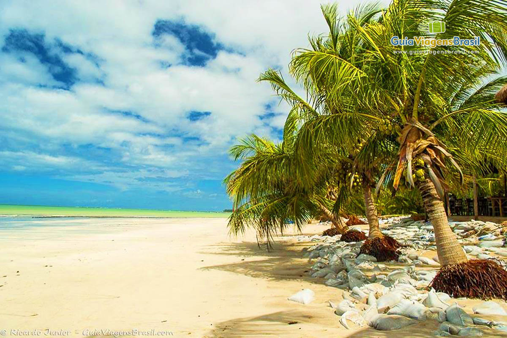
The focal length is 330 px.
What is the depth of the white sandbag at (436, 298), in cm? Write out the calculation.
Edge pixels: (426, 296), (448, 306)
Physical size ≈ 32.2 cm
Size in pixels = √((448 − 426)² + (306 − 296)²) = 24 px
Distance from the camera = focal length × physical size / size in pixels = 330 × 32.2 / 24 = 442.8 cm
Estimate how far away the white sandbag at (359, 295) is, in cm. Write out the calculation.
Edge pixels: (352, 288), (366, 300)
Physical size ≈ 28.4 cm
Size in pixels = √((366 − 352)² + (300 − 288)²) = 18 px
Distance from the camera = focal length × physical size / size in pixels = 330 × 28.4 / 18 = 520.7 cm
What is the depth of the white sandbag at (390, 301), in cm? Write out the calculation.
Edge pixels: (377, 310), (402, 293)
Physical size ≈ 40.6 cm
Size in pixels = √((402 − 377)² + (310 − 293)²) = 30 px
Distance from the camera = focal length × physical size / size in pixels = 330 × 40.6 / 30 = 446.6 cm
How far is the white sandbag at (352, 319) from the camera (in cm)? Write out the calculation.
Edge pixels: (339, 319), (364, 319)
Physical size ≈ 31.2 cm
Size in pixels = 364 − 339 = 25 px
Distance from the camera = focal length × physical size / size in pixels = 330 × 31.2 / 25 = 411.8 cm
